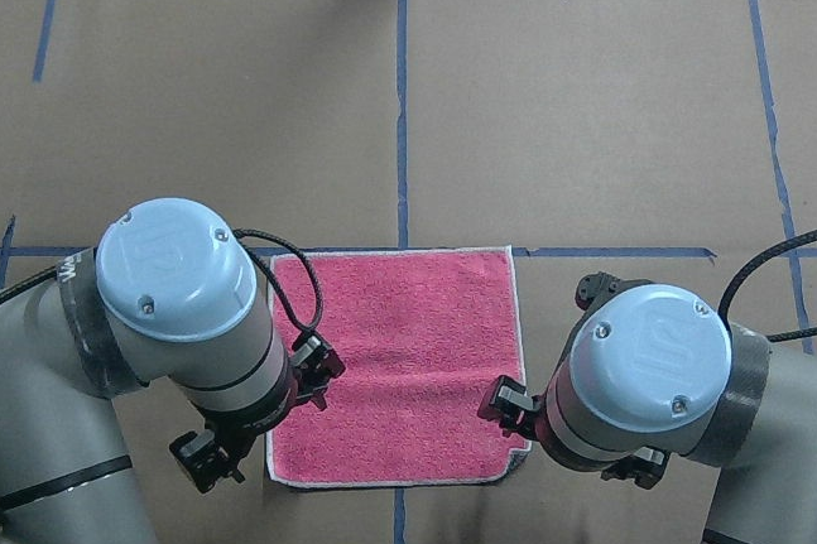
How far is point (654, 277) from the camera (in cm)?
89.2
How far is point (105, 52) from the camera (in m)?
0.978
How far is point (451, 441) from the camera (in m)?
0.824
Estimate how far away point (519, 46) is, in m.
0.986
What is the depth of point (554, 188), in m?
0.928
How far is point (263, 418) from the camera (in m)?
0.620
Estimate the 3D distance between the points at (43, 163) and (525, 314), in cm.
53.0
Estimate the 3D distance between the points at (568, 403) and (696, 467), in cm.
33.7
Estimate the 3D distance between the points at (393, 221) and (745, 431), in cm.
51.4
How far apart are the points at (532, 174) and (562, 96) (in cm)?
10.9
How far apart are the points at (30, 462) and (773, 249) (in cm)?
74.8
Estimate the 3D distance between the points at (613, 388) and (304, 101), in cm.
63.2
